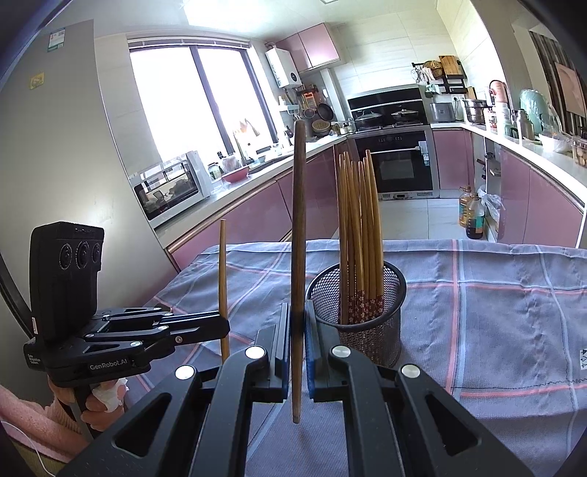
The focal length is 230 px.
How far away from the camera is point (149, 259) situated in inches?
22.32

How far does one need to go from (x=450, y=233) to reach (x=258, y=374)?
6.240ft

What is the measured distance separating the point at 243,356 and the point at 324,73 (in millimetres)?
3106

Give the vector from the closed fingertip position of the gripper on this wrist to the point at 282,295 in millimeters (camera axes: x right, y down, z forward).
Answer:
(-20, 30, 233)

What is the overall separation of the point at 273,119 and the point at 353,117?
0.96 metres

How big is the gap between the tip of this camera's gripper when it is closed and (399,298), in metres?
0.09

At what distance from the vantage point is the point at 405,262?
32.2 cm

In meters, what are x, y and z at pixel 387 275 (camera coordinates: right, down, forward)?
(0.089, 0.021, 0.202)

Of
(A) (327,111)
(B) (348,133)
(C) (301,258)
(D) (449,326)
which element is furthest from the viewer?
(A) (327,111)

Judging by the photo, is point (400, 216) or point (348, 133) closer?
point (400, 216)

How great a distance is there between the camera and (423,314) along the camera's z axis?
23.8 centimetres

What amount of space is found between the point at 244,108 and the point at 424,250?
2247 mm

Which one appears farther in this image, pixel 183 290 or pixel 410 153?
pixel 410 153

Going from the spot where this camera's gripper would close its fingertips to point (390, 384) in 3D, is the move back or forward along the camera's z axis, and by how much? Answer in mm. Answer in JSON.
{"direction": "back", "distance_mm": 66}

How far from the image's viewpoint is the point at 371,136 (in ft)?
6.55

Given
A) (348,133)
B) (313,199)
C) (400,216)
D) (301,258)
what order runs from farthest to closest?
(348,133), (400,216), (313,199), (301,258)

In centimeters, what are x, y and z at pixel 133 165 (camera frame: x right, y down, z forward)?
(-93.4, -51.3, 99.0)

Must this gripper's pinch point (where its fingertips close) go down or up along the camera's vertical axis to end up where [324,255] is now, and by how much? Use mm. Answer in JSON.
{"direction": "up", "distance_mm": 34}

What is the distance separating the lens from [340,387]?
0.219ft

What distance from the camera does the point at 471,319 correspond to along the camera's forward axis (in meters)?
0.20

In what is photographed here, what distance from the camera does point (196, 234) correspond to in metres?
0.80

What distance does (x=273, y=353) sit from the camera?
8.2 cm

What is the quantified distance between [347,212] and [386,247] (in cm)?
18.6

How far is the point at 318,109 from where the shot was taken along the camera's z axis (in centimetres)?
240.5

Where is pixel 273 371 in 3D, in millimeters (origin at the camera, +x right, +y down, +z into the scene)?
(-8, 43, 74)

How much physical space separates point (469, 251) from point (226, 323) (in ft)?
1.15

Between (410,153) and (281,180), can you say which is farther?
(410,153)
